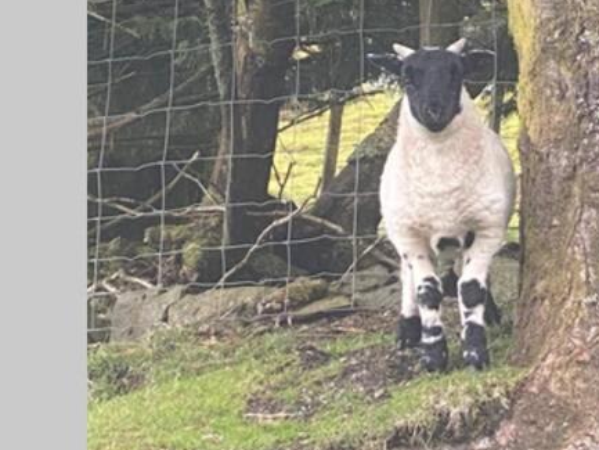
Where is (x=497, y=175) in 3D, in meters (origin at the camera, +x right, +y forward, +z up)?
(0.80, 5.74, 0.20)

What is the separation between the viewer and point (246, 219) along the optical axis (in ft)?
26.9

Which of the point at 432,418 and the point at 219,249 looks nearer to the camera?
the point at 432,418

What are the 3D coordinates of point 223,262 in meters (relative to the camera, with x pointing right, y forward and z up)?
(-0.42, 8.07, -0.21)

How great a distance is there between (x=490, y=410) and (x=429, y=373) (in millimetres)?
581

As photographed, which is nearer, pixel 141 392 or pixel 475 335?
pixel 475 335

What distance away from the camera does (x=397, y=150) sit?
593cm

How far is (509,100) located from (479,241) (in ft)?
6.03

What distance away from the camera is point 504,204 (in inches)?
226

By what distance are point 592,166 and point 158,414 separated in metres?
2.25

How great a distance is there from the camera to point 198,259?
26.6ft

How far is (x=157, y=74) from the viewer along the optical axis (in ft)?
27.6

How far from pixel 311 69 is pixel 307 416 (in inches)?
107

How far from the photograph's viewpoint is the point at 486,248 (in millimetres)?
5791

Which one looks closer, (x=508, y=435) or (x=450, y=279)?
(x=508, y=435)

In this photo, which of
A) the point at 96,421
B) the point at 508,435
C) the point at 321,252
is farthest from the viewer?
the point at 321,252

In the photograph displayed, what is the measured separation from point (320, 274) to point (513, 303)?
150 cm

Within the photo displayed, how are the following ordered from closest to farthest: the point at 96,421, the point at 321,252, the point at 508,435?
the point at 508,435
the point at 96,421
the point at 321,252

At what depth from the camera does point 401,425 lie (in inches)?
212

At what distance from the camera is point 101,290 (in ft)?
26.3

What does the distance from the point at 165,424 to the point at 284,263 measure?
2.07 m

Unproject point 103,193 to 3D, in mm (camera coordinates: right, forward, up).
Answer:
(-1142, 8489, 187)

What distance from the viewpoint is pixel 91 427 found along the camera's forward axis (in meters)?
6.35
